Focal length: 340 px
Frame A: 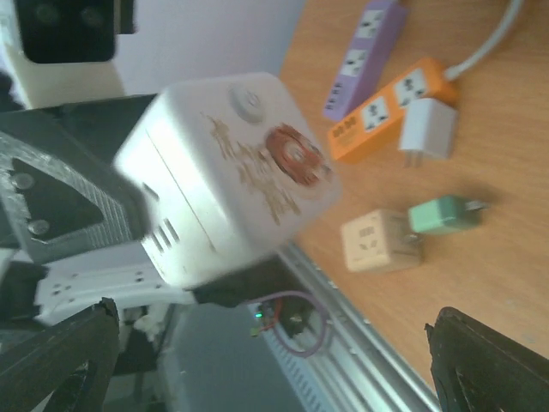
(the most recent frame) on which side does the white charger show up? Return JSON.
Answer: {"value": "right"}
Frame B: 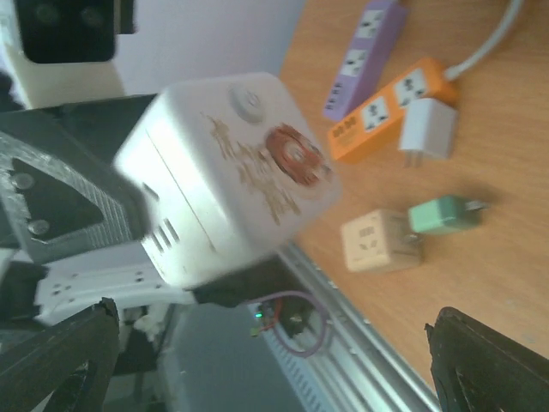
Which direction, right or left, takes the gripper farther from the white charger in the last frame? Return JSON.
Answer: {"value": "left"}
